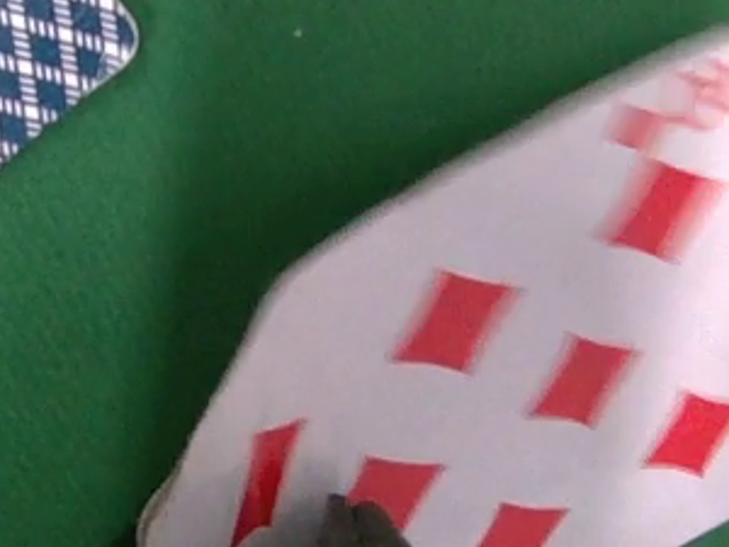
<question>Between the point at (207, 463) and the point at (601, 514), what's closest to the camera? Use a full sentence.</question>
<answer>Of the point at (207, 463) and the point at (601, 514), the one in front from the camera's view is the point at (207, 463).</answer>
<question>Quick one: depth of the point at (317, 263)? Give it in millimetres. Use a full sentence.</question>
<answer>From the viewpoint of this photo, the point at (317, 263) is 91 millimeters away.</answer>
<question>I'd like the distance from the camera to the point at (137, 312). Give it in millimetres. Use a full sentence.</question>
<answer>By my estimate, the point at (137, 312) is 88 millimeters from the camera.</answer>
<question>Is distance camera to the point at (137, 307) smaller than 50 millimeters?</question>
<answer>nope</answer>
